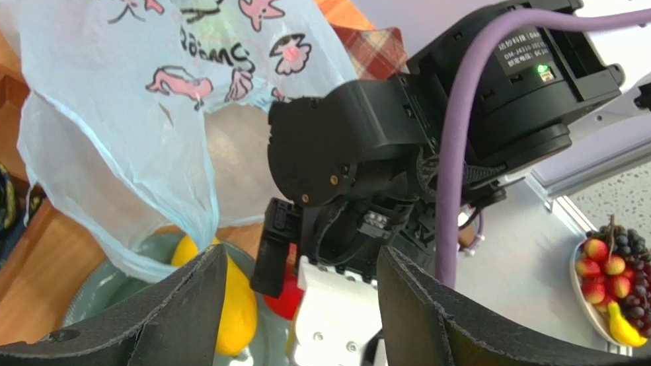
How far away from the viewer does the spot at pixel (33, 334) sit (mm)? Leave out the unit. 334
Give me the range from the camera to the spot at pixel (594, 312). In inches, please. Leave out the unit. 31.2
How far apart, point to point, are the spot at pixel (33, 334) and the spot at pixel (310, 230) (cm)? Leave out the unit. 25.1
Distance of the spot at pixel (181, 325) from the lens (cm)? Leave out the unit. 9.2
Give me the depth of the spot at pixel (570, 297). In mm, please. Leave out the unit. 801
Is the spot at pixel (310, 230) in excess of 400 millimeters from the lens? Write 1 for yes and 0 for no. 0
